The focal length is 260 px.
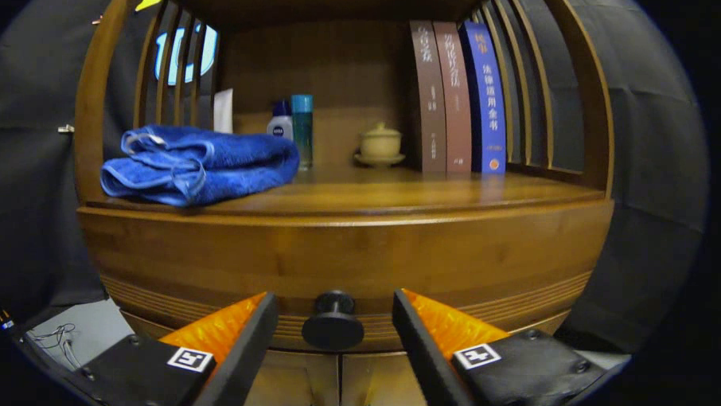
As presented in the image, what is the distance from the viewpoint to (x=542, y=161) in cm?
28.3

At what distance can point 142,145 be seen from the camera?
0.197 m

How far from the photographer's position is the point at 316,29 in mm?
429

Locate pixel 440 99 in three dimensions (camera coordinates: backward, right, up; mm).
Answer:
(-325, 115, 162)

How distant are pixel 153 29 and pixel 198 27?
18.1 cm

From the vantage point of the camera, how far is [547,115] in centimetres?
25.0

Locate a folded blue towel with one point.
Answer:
[198,163]

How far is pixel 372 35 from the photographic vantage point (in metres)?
0.440

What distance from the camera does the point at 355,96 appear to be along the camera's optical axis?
0.471m

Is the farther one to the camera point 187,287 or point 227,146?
point 227,146

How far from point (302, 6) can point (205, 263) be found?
1.706 ft

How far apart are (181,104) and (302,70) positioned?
25.3cm

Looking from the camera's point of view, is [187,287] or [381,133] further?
[381,133]

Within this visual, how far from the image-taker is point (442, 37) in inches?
11.74

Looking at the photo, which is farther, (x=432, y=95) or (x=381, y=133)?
(x=381, y=133)

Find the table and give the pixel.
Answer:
(425, 193)

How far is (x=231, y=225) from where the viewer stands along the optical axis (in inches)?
5.97

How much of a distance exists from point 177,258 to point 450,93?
1.261ft

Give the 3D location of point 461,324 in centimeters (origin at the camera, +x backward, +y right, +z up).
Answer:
(-10.0, 4.7, -6.3)

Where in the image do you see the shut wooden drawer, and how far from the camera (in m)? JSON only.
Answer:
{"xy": [345, 265], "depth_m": 0.160}
